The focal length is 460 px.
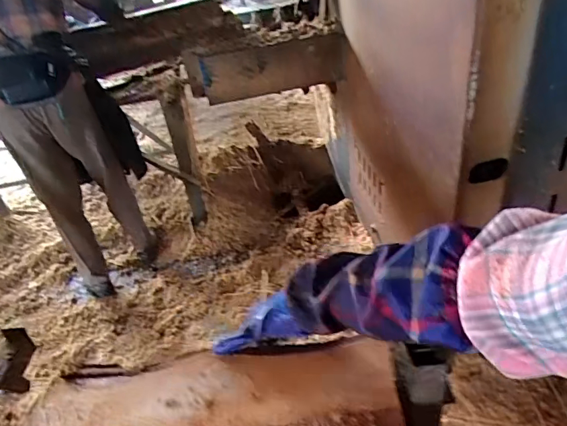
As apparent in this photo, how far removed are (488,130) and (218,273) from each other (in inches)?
56.09

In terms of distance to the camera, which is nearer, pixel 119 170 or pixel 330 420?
pixel 330 420

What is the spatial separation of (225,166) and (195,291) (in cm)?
70.3

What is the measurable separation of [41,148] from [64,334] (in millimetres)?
769

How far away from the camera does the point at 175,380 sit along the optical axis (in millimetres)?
565

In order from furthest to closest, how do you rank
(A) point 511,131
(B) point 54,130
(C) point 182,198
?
(C) point 182,198, (B) point 54,130, (A) point 511,131

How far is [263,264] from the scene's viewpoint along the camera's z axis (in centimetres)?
208.4

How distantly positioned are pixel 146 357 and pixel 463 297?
1654mm

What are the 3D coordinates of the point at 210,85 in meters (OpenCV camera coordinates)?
(-0.313, -0.549, 1.999)

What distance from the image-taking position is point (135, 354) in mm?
1800

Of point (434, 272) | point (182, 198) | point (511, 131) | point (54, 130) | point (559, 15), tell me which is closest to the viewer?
point (434, 272)

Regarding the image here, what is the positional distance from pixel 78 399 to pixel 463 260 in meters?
0.475

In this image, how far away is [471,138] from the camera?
1.021 meters

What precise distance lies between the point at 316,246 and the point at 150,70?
1089 millimetres

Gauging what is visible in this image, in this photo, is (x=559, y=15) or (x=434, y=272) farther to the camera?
(x=559, y=15)

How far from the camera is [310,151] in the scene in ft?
8.785

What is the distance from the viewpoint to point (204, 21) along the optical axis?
213.9 centimetres

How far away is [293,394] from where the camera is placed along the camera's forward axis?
1.757ft

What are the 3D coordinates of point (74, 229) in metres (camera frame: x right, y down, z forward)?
(-0.858, 0.070, 1.922)

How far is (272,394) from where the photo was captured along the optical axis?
537 mm

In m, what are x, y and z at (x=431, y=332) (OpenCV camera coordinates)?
(0.126, 0.102, 0.386)

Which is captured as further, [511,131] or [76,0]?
[76,0]

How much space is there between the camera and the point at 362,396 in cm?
52.0
